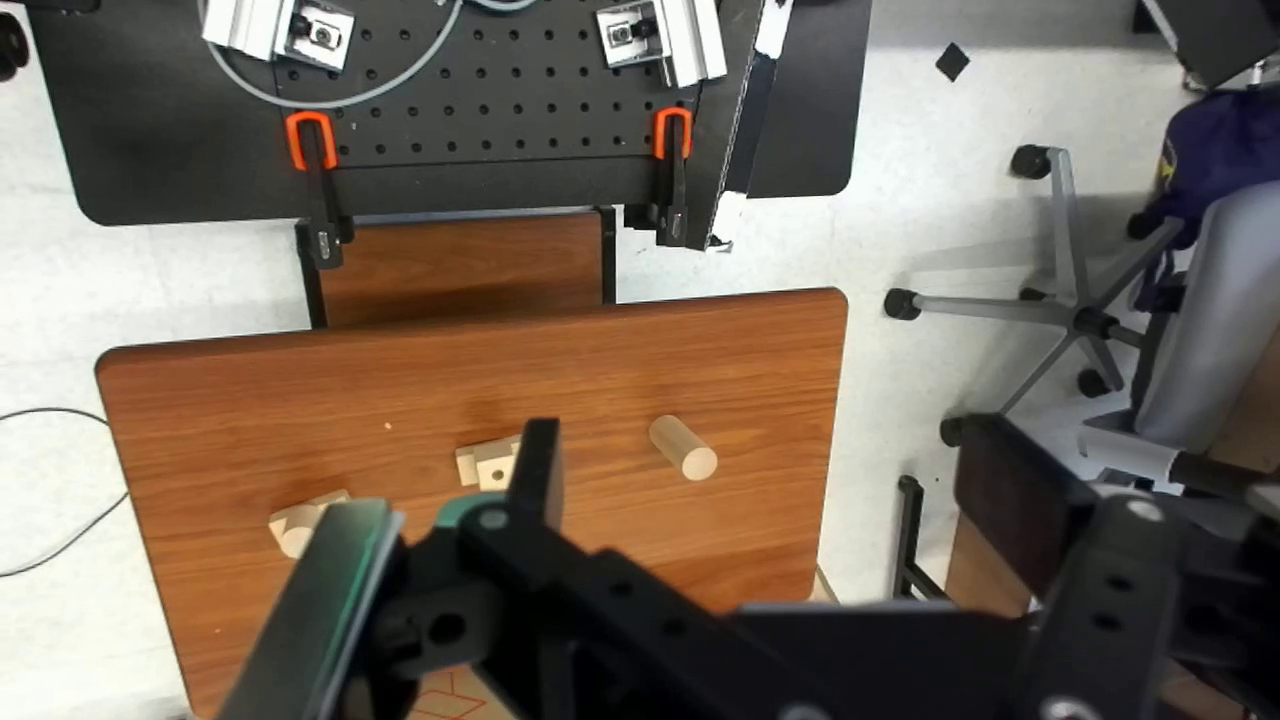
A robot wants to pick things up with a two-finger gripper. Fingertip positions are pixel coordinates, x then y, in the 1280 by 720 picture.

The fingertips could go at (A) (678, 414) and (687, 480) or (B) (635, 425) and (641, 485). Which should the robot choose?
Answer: A

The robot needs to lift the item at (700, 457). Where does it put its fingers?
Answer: [[657, 466], [717, 439]]

